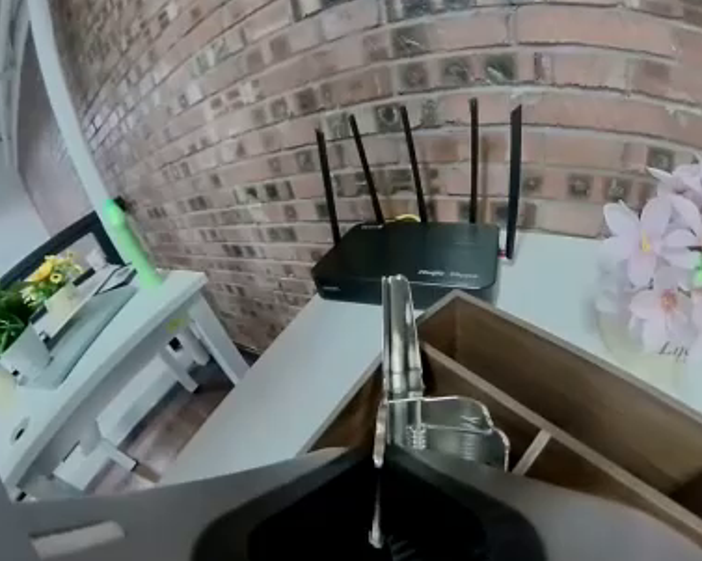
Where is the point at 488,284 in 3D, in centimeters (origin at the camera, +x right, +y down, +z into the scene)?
(15.0, 0.2, 28.7)

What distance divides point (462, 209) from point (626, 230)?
0.35 metres

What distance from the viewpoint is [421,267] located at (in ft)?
1.14

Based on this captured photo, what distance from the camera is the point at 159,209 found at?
107.1cm

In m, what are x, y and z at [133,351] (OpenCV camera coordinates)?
(-0.442, 0.131, 0.489)

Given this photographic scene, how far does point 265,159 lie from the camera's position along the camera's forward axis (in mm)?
656

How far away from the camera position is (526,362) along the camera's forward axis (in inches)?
5.79

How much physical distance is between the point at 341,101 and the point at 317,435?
1.785ft

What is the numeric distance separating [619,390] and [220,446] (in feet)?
1.07

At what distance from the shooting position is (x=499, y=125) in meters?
0.38

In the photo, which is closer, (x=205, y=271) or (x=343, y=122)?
(x=343, y=122)

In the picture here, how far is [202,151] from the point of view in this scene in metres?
0.75

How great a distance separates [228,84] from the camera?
1.908 ft

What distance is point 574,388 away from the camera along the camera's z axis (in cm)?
12.1

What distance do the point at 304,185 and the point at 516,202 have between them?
1.534ft

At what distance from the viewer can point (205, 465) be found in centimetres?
23.1

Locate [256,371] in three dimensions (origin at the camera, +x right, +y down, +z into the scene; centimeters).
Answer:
(-11.7, 10.9, 32.6)

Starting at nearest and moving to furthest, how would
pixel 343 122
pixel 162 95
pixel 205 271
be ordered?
pixel 343 122 < pixel 162 95 < pixel 205 271

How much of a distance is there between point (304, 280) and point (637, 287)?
0.78 metres

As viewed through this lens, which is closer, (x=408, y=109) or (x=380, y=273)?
(x=380, y=273)

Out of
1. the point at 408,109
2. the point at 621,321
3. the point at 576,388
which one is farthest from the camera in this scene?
the point at 408,109

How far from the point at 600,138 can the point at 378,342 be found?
1.443 feet

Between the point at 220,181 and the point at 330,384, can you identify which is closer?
the point at 330,384
